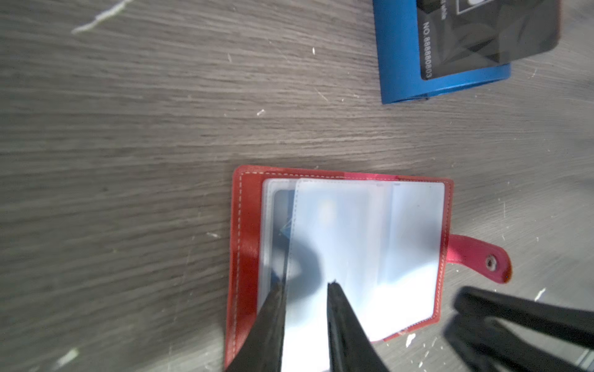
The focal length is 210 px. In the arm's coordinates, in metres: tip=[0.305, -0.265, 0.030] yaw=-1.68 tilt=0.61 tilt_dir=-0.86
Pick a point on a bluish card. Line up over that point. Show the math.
Bluish card: pixel (278, 218)
Where the gripper would land: (290, 287)
Gap right in the picture ≈ -0.006 m
Gap up in the picture ≈ 0.034 m
Picture right, in the arm's axes = (cos(yaw), sin(yaw)) = (cos(-1.68), sin(-1.68)) = (-0.109, -0.994)
Picture up, in the arm's axes = (-sin(yaw), cos(yaw)) = (0.994, -0.109)
Move = gap right · picture right + gap up · picture up = -0.006 · (-0.109, -0.994) + 0.034 · (0.994, -0.109) = (0.034, 0.002) m
New position = tip + move = (0.305, -0.265) + (0.034, 0.002) = (0.339, -0.263) m
Distance to move = √(0.034² + 0.002²) = 0.034 m
Already lined up (within 0.02 m)? 0.034 ≥ 0.02, so no
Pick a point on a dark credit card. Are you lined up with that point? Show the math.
Dark credit card: pixel (481, 32)
Where the gripper would land: (290, 287)
Gap right in the picture ≈ 0.084 m
Gap up in the picture ≈ 0.118 m
Picture right, in the arm's axes = (cos(yaw), sin(yaw)) = (cos(-1.68), sin(-1.68)) = (-0.109, -0.994)
Picture up, in the arm's axes = (-sin(yaw), cos(yaw)) = (0.994, -0.109)
Move = gap right · picture right + gap up · picture up = 0.084 · (-0.109, -0.994) + 0.118 · (0.994, -0.109) = (0.108, -0.096) m
New position = tip + move = (0.305, -0.265) + (0.108, -0.096) = (0.413, -0.361) m
Distance to move = √(0.108² + (-0.096)²) = 0.144 m
Lined up (within 0.02 m)? 0.144 ≥ 0.02, so no
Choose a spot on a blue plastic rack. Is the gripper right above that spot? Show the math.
Blue plastic rack: pixel (399, 64)
Where the gripper would land: (290, 287)
Gap right in the picture ≈ 0.061 m
Gap up in the picture ≈ 0.110 m
Picture right, in the arm's axes = (cos(yaw), sin(yaw)) = (cos(-1.68), sin(-1.68)) = (-0.109, -0.994)
Picture up, in the arm's axes = (-sin(yaw), cos(yaw)) = (0.994, -0.109)
Move = gap right · picture right + gap up · picture up = 0.061 · (-0.109, -0.994) + 0.110 · (0.994, -0.109) = (0.103, -0.073) m
New position = tip + move = (0.305, -0.265) + (0.103, -0.073) = (0.408, -0.338) m
Distance to move = √(0.103² + (-0.073)²) = 0.126 m
Lined up (within 0.02 m)? 0.126 ≥ 0.02, so no
